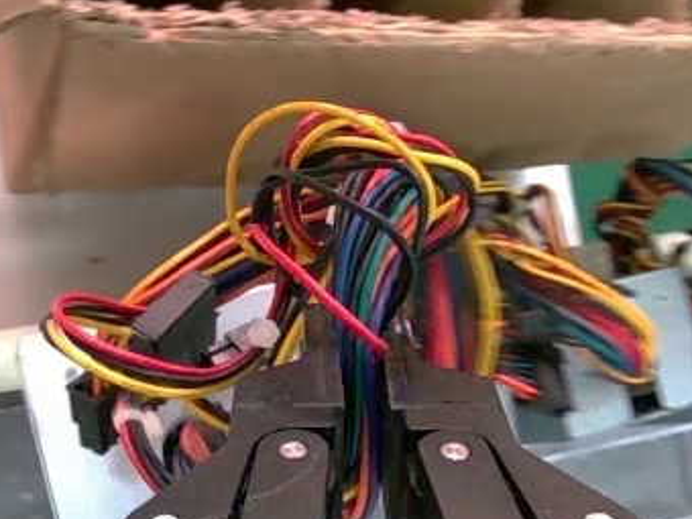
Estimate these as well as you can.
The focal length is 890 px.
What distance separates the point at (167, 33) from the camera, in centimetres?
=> 31.5 cm
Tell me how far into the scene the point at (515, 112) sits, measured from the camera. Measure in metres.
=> 0.442 m
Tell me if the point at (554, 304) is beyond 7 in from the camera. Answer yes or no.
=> yes
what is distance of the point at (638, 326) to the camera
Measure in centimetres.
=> 37.3 cm
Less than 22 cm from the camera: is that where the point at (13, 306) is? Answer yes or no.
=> no
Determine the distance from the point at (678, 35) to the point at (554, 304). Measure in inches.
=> 5.8 in
